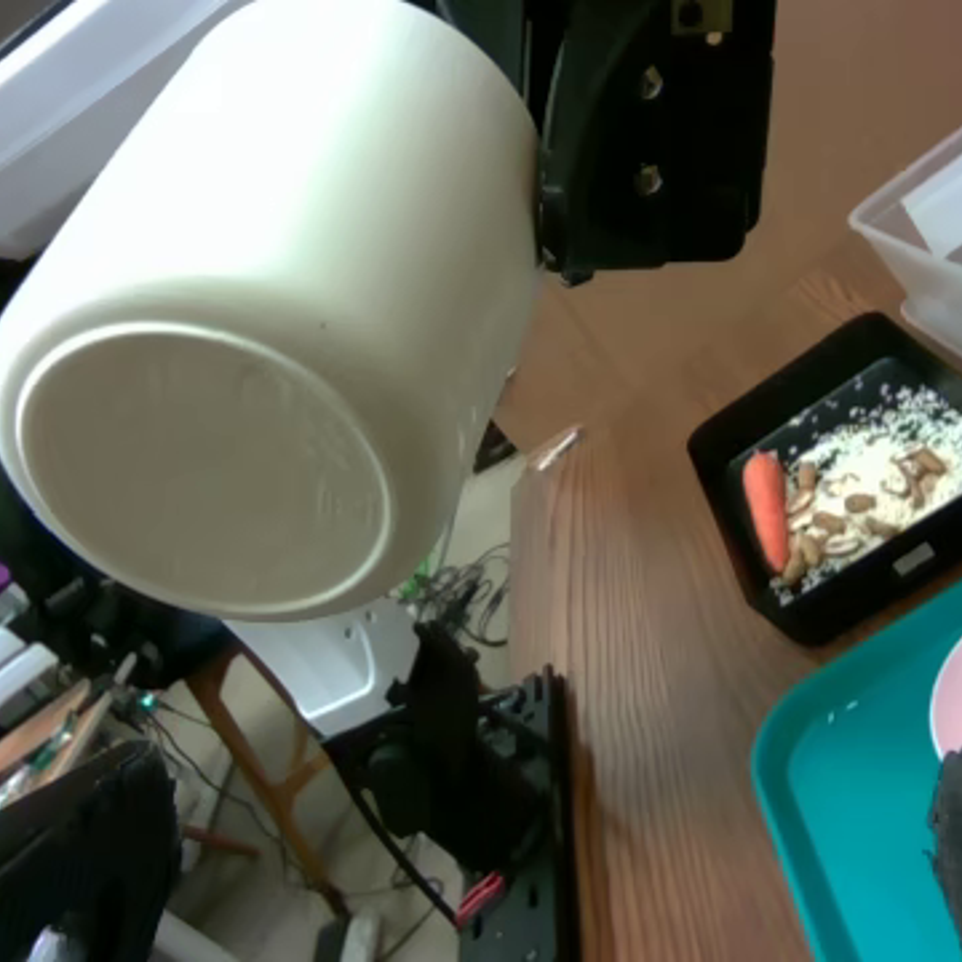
To tow the smooth teal plastic tray at (845, 762) closer to the centre of the photo, which side of it should the rope be tied to, right or left? Answer in JSON.
Answer: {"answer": "left"}
Suppose two copies of the smooth teal plastic tray at (845, 762) slid sideways at the same speed in opposite directions. Which way, right or left, is the one that exits the photo first going? Answer in JSON.
Answer: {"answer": "right"}
